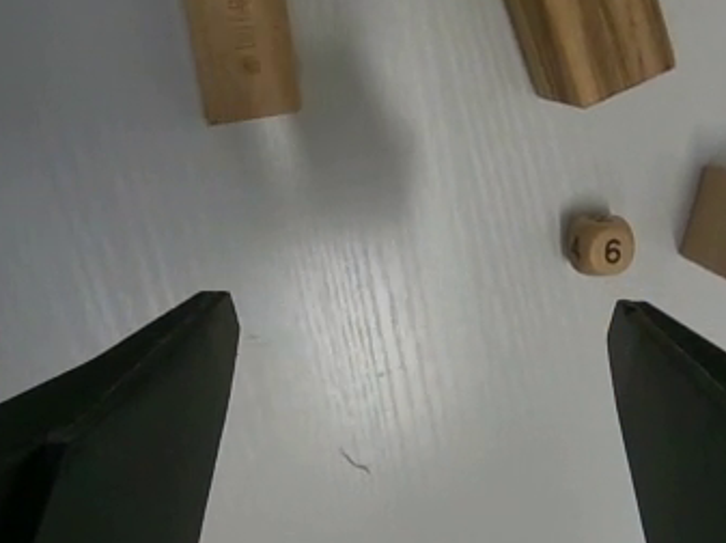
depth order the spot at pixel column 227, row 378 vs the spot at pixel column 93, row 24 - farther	The spot at pixel column 93, row 24.
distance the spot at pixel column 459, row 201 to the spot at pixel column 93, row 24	0.108 meters.
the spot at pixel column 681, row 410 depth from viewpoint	0.104 meters.
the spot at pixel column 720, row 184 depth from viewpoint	0.246 meters.
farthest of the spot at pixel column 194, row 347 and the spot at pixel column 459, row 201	The spot at pixel column 459, row 201.
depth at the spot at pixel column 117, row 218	0.225 meters.
